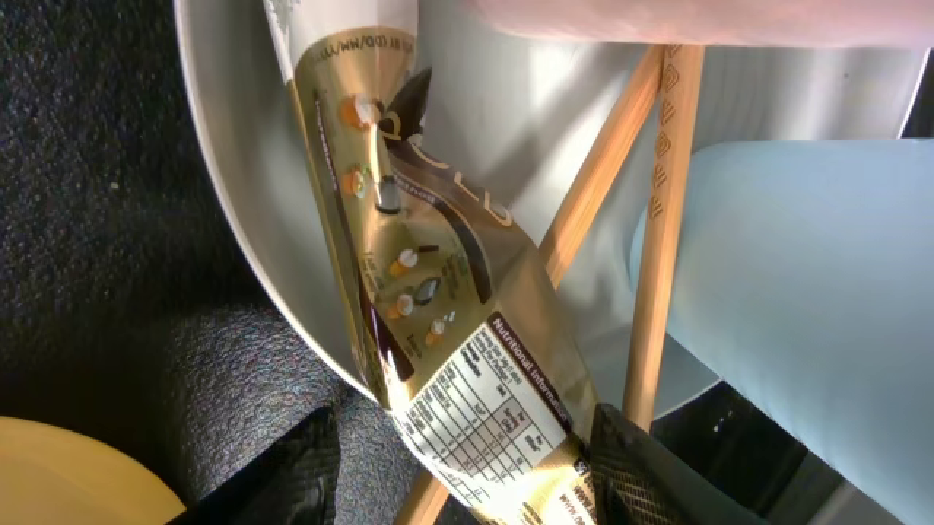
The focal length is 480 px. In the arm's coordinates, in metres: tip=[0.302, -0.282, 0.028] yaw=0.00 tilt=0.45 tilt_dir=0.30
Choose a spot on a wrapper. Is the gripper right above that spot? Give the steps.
Wrapper: pixel (464, 350)
Going straight down, the gripper lands at: (463, 430)
Gap right in the picture ≈ -0.007 m
Gap up in the picture ≈ 0.028 m
Picture right, in the arm's axes = (cos(yaw), sin(yaw)) = (cos(0.00), sin(0.00)) = (1.000, 0.000)
Picture up, in the arm's axes = (-sin(yaw), cos(yaw)) = (0.000, 1.000)
Move = gap right * picture right + gap up * picture up = -0.007 * (1.000, 0.000) + 0.028 * (0.000, 1.000) = (-0.007, 0.028) m
New position = tip + move = (0.302, -0.282) + (-0.007, 0.028) = (0.295, -0.254) m
Length of the move = sqrt((-0.007)^2 + 0.028^2) = 0.029 m
Lined up (within 0.02 m)? 0.029 >= 0.02, so no
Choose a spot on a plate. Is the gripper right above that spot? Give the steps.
Plate: pixel (523, 92)
Going straight down, the gripper lands at: (463, 430)
Gap right in the picture ≈ 0.029 m
Gap up in the picture ≈ 0.065 m
Picture right, in the arm's axes = (cos(yaw), sin(yaw)) = (cos(0.00), sin(0.00)) = (1.000, 0.000)
Picture up, in the arm's axes = (-sin(yaw), cos(yaw)) = (0.000, 1.000)
Move = gap right * picture right + gap up * picture up = 0.029 * (1.000, 0.000) + 0.065 * (0.000, 1.000) = (0.029, 0.065) m
New position = tip + move = (0.302, -0.282) + (0.029, 0.065) = (0.331, -0.217) m
Length of the move = sqrt(0.029^2 + 0.065^2) = 0.071 m
Lined up (within 0.02 m)? 0.071 >= 0.02, so no
